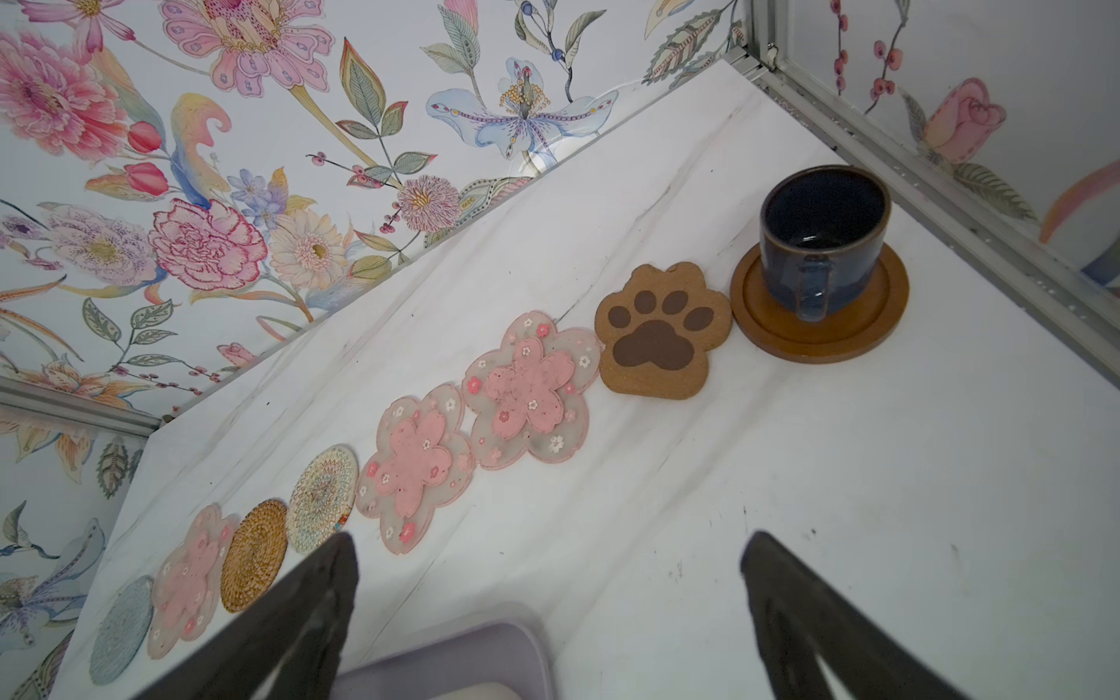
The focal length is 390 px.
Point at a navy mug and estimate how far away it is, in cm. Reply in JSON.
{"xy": [826, 210], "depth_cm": 25.7}
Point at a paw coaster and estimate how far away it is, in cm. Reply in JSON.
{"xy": [662, 322], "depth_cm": 33.8}
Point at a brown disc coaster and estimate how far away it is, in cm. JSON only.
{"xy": [853, 329], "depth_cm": 26.5}
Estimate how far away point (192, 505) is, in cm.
56.1
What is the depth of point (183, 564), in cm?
50.7
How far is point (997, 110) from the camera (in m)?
0.274
